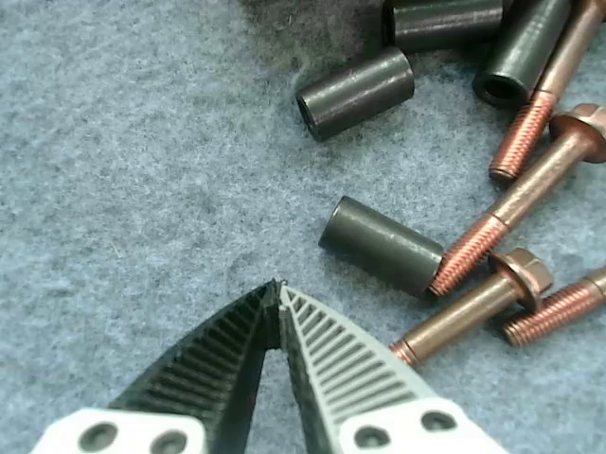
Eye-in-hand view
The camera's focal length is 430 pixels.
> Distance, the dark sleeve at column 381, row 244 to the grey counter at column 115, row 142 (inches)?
3.8 in
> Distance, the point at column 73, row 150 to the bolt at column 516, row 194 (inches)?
5.7 in
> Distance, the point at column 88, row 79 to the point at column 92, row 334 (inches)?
3.4 in
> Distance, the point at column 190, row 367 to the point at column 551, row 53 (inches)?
5.5 in
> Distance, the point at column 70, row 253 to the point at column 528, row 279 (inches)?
5.6 in
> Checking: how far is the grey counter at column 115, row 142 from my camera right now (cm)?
14.6 cm
